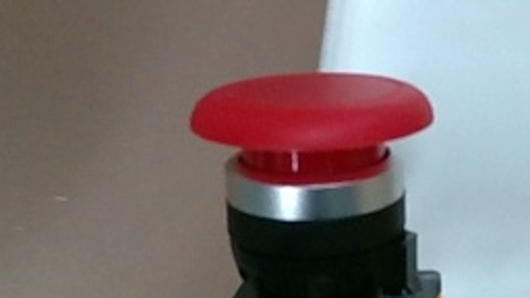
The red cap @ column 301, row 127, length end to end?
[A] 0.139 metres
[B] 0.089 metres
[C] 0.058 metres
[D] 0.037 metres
D
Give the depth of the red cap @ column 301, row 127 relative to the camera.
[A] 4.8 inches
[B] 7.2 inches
A
